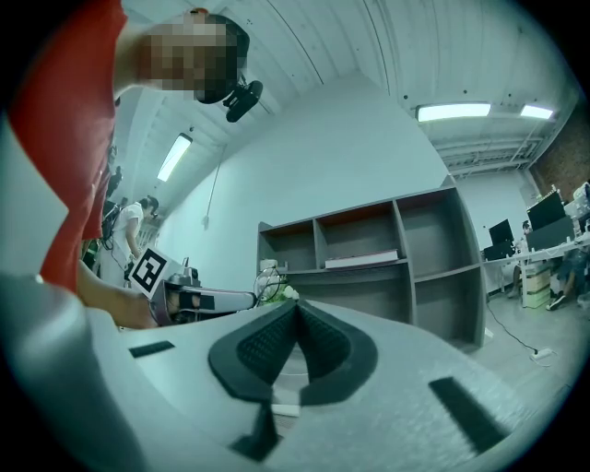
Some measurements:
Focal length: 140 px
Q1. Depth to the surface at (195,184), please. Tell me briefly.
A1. About 2.00 m from the camera.

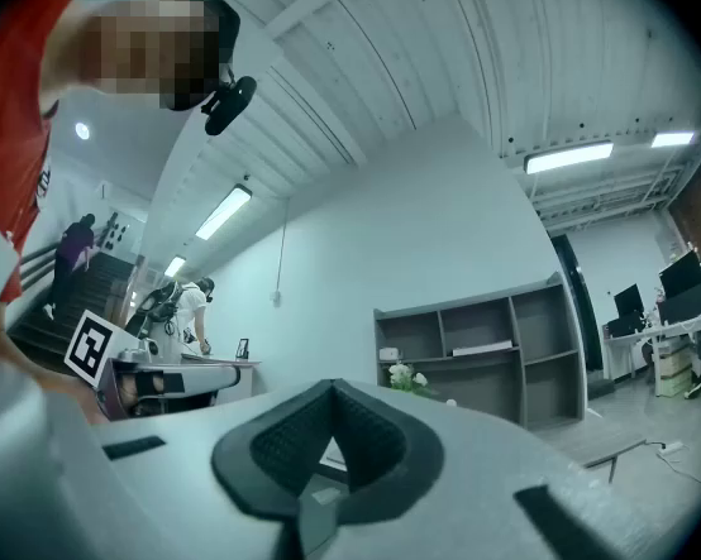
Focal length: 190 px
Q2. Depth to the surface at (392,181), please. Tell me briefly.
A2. About 1.43 m from the camera.

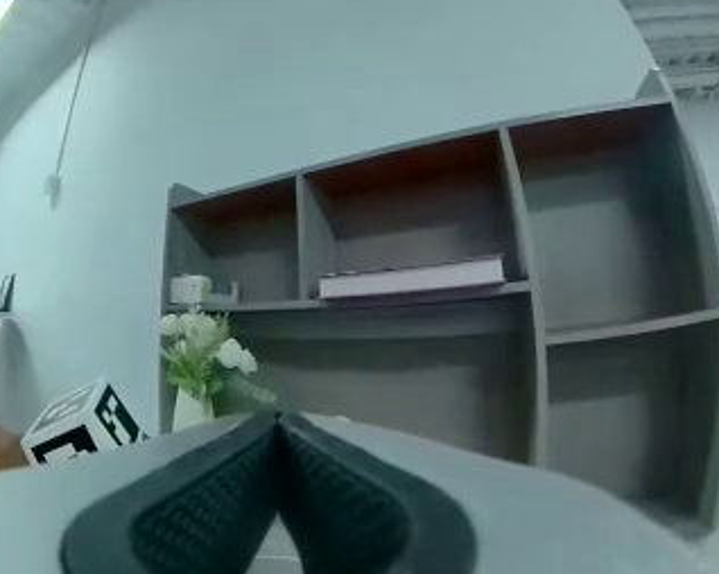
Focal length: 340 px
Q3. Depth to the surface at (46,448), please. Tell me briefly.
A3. About 0.17 m from the camera.

